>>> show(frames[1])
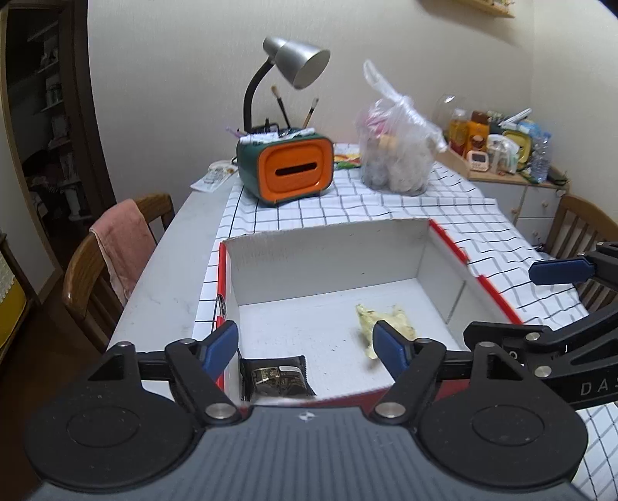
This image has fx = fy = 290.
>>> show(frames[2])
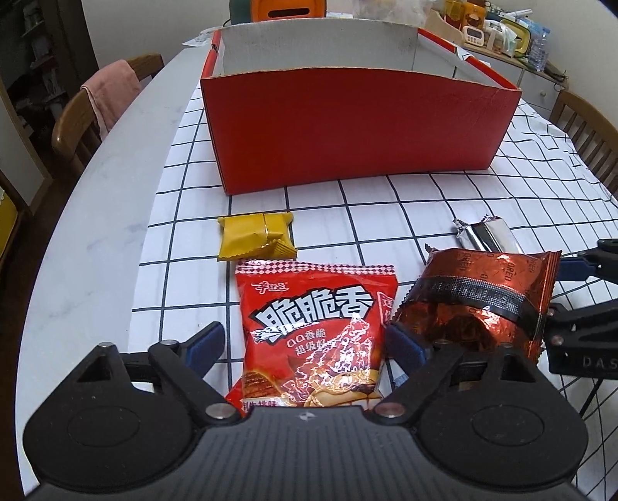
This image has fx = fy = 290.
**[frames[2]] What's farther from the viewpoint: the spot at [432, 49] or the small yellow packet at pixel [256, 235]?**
the spot at [432, 49]

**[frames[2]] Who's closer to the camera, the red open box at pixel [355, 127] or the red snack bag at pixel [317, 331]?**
the red snack bag

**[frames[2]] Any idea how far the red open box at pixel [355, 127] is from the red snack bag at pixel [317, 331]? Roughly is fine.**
15 cm

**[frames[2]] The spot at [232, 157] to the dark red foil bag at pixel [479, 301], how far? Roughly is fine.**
19 cm

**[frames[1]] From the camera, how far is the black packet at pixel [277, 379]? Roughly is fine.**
27 cm

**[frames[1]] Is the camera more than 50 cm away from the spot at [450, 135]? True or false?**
true

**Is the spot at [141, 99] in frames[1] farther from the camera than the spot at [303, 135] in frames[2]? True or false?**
true

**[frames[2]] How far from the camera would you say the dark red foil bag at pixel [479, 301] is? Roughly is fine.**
12 cm

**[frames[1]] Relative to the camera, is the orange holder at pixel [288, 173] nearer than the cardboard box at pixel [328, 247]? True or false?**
false

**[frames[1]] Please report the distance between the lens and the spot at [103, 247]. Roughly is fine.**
53 cm

